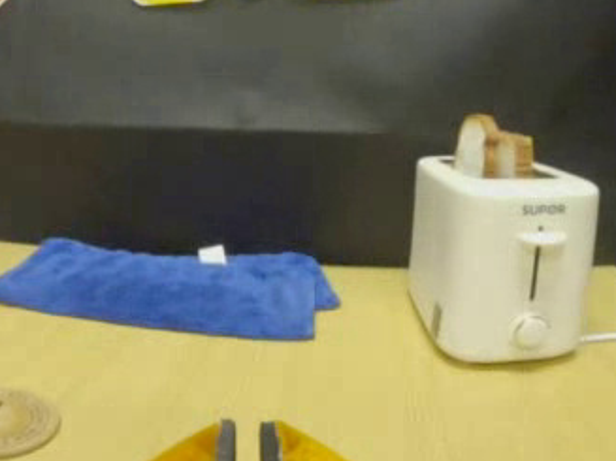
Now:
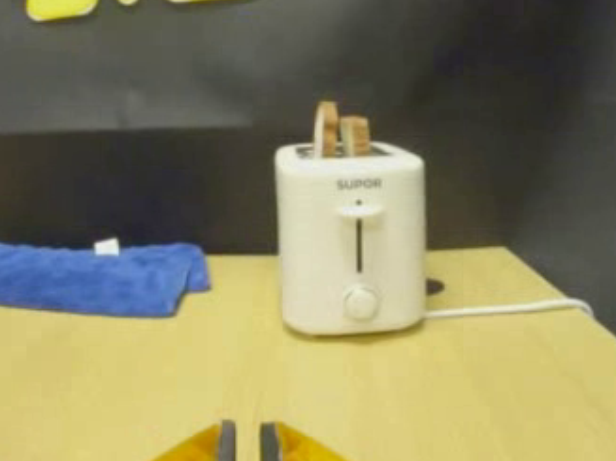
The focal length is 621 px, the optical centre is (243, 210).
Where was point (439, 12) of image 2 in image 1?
[582, 26]
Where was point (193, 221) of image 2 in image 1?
[300, 227]
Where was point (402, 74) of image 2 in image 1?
[542, 88]
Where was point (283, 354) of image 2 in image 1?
[443, 383]
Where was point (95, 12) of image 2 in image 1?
[210, 0]
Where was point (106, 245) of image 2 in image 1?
[212, 252]
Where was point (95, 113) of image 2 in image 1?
[207, 109]
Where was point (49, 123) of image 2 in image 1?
[154, 116]
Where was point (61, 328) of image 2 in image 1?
[194, 349]
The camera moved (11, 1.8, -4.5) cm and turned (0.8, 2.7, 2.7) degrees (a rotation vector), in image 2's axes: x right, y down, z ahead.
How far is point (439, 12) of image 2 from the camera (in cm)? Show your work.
In image 1: (582, 26)
Lens distortion: too large to triangulate
Depth by eye ~ 64.5 cm
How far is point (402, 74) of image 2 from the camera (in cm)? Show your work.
In image 1: (542, 88)
Lens distortion: too large to triangulate
Depth by eye ~ 68.1 cm
